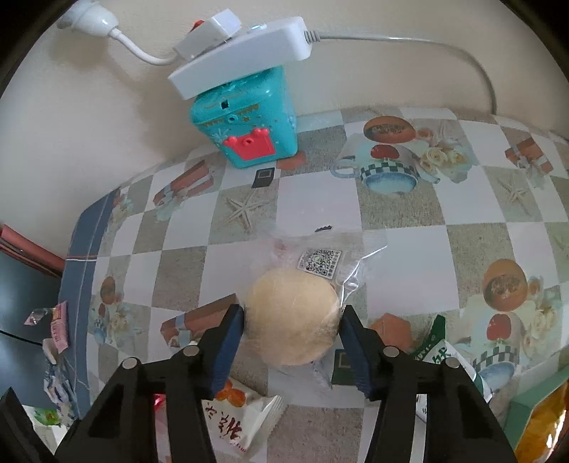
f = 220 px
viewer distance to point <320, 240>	15.7 centimeters.
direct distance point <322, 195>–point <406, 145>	9.7 centimeters.
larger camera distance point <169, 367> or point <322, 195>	Point <322, 195>.
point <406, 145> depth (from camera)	16.4 centimeters.
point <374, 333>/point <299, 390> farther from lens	Point <299, 390>.
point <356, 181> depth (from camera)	16.7 centimeters.
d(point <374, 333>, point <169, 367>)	8.6 centimeters.
